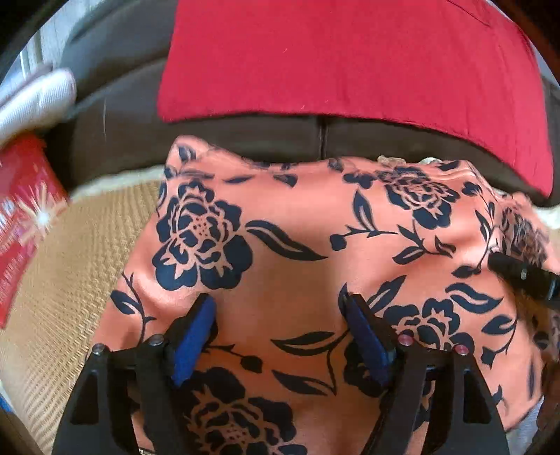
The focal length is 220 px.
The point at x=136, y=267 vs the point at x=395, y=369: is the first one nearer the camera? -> No.
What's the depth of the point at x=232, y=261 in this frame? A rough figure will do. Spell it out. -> Twelve centimetres.
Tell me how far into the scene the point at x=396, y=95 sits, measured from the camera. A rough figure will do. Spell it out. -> Twenty centimetres.
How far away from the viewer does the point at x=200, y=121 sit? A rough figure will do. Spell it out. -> Twenty-four centimetres.
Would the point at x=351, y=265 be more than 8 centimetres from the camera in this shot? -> Yes.
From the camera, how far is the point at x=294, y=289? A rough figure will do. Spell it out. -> Twelve centimetres.
